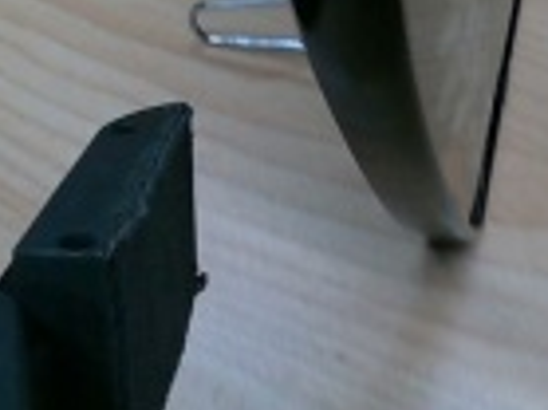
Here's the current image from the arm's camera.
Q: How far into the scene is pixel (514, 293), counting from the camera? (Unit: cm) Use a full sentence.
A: The estimated depth of pixel (514, 293) from the camera is 18.3 centimeters.
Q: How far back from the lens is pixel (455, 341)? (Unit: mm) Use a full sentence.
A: The distance from the camera to pixel (455, 341) is 176 millimeters.
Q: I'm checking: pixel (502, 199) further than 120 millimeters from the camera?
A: Yes
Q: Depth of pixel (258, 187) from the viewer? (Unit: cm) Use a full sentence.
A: Relative to the camera, pixel (258, 187) sits at a depth of 20.3 centimeters.
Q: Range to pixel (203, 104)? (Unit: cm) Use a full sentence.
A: The z-distance from the camera to pixel (203, 104) is 22.1 centimeters.
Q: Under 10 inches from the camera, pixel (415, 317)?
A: Yes
